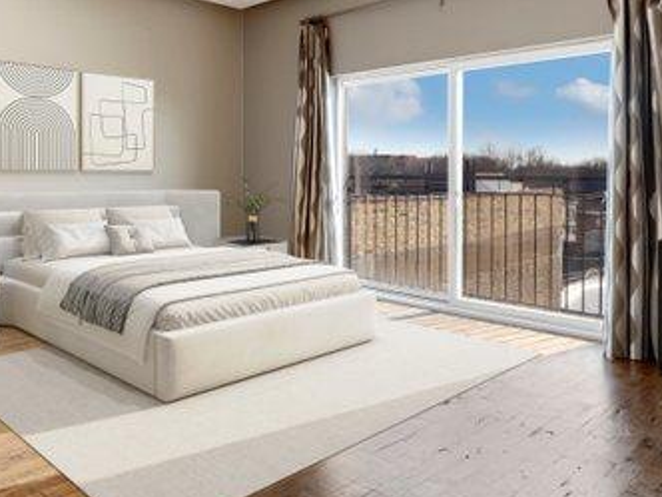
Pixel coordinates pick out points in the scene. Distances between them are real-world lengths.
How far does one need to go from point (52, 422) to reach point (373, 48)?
428 centimetres

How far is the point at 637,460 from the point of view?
2911 millimetres

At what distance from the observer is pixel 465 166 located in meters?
5.51

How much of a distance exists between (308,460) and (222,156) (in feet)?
15.0

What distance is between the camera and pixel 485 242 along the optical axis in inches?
221

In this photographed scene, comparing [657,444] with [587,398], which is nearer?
[657,444]

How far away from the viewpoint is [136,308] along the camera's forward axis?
3259 mm

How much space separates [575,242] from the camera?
5.23 meters

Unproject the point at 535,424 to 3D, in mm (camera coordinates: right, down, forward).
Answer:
(924, 812, 3242)

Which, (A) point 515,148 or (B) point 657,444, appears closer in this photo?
(B) point 657,444

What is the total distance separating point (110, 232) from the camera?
4.79 meters

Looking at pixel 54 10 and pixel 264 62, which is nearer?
pixel 54 10

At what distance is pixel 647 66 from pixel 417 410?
2.65m

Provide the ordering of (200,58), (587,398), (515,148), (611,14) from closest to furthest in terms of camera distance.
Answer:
1. (587,398)
2. (611,14)
3. (515,148)
4. (200,58)

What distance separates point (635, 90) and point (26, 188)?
4.57 meters

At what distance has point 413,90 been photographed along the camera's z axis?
19.1 feet

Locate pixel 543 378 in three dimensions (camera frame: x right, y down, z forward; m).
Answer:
(1.17, 0.73, 3.94)

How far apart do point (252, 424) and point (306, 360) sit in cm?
100

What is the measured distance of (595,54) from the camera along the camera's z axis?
15.8 ft

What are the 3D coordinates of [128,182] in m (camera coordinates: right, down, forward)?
(-1.97, -0.64, 5.78)

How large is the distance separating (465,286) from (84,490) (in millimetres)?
3980

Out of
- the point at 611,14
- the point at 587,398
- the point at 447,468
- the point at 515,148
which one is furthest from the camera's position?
the point at 515,148

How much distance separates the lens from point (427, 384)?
3.69 metres
